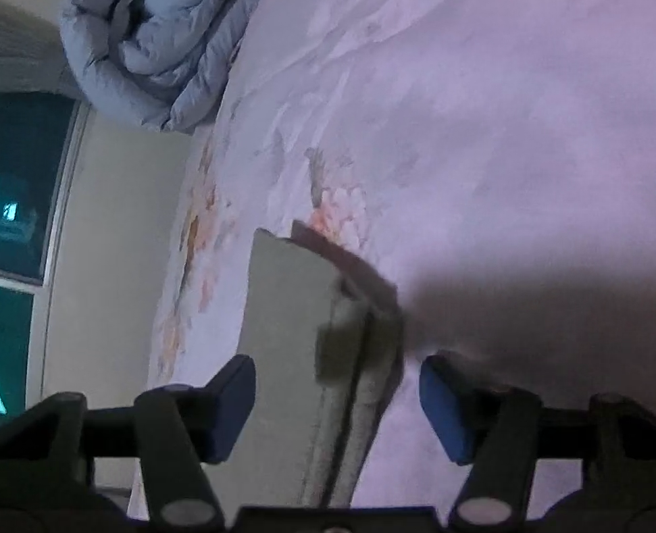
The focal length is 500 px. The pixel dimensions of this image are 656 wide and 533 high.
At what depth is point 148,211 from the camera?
178.8 cm

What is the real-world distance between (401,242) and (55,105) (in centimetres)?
193.2

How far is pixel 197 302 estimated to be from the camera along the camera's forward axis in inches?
23.81

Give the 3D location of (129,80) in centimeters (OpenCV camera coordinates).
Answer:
(-34.1, -31.5, 77.0)

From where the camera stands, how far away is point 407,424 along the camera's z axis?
0.152m

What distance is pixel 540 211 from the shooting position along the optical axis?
117mm

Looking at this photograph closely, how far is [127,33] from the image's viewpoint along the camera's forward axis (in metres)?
0.776

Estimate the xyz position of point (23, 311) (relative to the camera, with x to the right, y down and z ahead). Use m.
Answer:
(-1.234, 0.186, 1.762)

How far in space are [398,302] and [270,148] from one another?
0.257 metres

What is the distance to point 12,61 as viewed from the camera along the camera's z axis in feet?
4.720

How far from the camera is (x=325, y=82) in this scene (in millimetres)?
296

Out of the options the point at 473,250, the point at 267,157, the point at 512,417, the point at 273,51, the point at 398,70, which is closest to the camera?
the point at 512,417

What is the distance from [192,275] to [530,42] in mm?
605

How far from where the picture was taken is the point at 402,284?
0.560ft

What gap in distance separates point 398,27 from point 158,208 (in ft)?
5.639

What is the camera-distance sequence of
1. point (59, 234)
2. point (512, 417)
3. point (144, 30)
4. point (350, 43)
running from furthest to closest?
1. point (59, 234)
2. point (144, 30)
3. point (350, 43)
4. point (512, 417)

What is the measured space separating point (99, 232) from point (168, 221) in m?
0.272

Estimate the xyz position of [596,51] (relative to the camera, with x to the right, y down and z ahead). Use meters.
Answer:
(0.067, -0.053, 0.104)

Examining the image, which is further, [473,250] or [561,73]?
[473,250]

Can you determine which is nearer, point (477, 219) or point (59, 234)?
point (477, 219)

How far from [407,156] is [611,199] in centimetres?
9.6

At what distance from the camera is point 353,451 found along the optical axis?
0.551 feet

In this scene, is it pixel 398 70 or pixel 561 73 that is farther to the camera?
pixel 398 70
